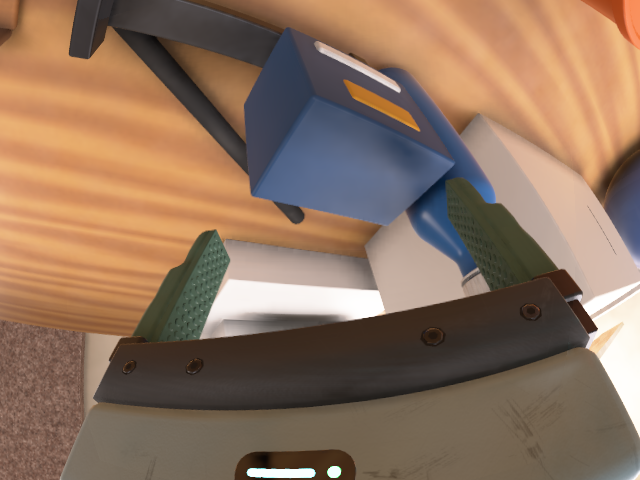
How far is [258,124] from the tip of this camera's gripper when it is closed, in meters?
0.062

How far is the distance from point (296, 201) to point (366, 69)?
0.279 feet

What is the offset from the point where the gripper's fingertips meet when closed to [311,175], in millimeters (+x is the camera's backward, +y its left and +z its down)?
(6, 9, -21)

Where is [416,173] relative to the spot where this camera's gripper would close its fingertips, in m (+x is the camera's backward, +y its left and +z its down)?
(-0.007, -0.044, -0.026)

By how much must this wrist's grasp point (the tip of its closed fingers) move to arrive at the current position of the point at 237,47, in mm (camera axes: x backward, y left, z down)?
(-33, 60, -119)

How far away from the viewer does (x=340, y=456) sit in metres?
0.041

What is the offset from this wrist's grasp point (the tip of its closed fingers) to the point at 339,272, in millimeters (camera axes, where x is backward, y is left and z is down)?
(-322, -23, 56)

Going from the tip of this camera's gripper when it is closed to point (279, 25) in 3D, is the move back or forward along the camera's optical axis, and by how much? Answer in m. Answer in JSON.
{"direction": "forward", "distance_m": 0.045}

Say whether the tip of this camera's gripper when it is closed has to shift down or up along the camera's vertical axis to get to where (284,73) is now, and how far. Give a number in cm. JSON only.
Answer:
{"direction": "up", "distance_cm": 7.0}

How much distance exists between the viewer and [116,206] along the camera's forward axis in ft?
1.010

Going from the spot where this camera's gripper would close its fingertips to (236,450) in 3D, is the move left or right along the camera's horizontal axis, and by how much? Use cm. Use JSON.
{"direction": "left", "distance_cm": 1.9}

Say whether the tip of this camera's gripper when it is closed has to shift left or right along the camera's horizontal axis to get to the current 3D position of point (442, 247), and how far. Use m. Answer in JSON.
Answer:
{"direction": "right", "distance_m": 0.068}

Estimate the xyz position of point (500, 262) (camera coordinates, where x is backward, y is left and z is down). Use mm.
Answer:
(-89, -55, 7)

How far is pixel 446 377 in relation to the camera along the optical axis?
0.049 metres

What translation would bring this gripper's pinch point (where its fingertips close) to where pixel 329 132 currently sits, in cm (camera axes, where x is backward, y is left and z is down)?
(2.5, 0.1, -3.5)

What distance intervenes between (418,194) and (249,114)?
0.106m

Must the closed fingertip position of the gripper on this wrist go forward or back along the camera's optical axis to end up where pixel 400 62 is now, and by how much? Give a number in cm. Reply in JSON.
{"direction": "forward", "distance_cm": 8.9}

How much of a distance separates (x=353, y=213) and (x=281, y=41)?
0.104 m

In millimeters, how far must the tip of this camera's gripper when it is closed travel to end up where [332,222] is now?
270

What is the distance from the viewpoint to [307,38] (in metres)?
0.154
